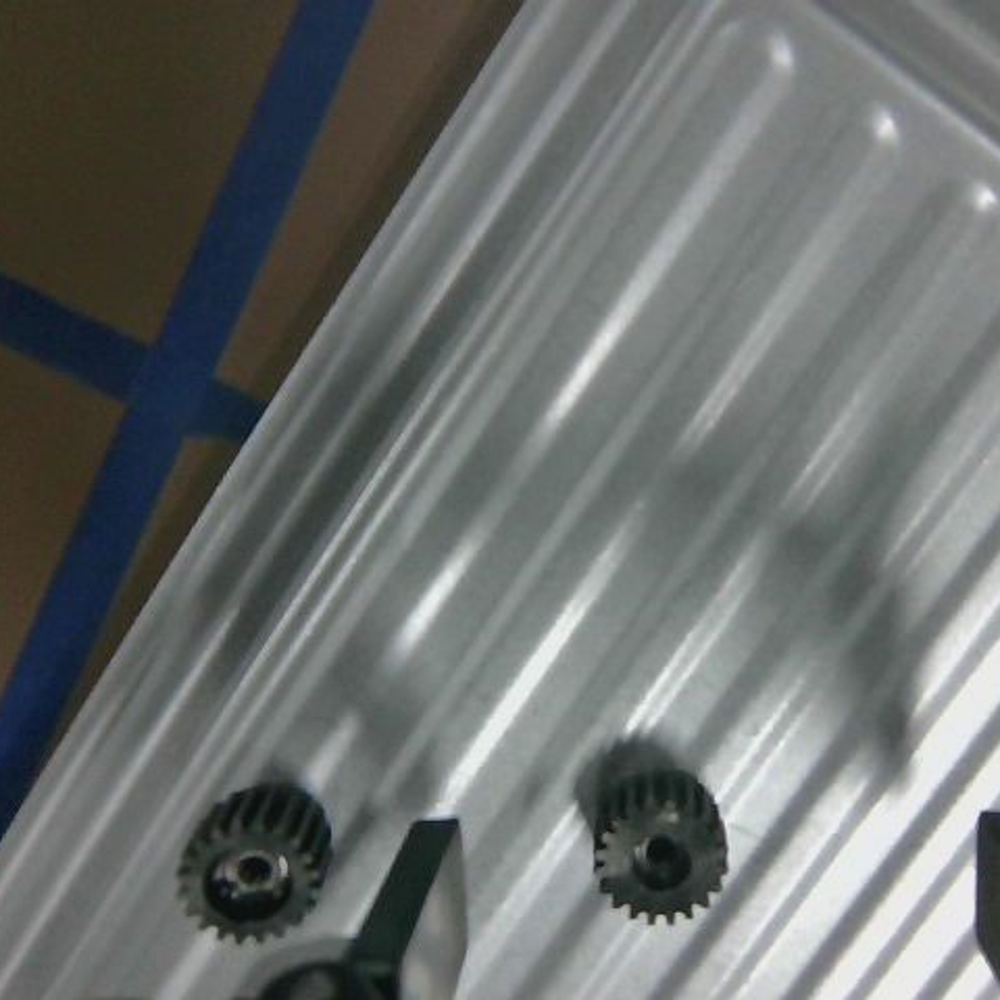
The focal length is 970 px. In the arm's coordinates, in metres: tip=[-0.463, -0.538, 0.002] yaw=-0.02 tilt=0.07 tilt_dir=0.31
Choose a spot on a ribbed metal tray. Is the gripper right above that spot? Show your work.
Ribbed metal tray: pixel (911, 313)
Spot straight below the gripper: (715, 848)
Error right in the picture ≈ 0.033 m
Error up in the picture ≈ 0.087 m
Picture right, in the arm's axes = (cos(yaw), sin(yaw)) = (cos(-0.02), sin(-0.02)) = (1.000, -0.020)
Picture up, in the arm's axes = (-sin(yaw), cos(yaw)) = (0.020, 1.000)
Move = error right × picture right + error up × picture up = 0.033 × (1.000, -0.020) + 0.087 × (0.020, 1.000) = (0.035, 0.086) m
Goal = tip + move = (-0.463, -0.538) + (0.035, 0.086) = (-0.428, -0.452) m
Length of the move = √(0.035² + 0.086²) = 0.093 m
Lined up (within 0.02 m)? 0.093 ≥ 0.02, so no
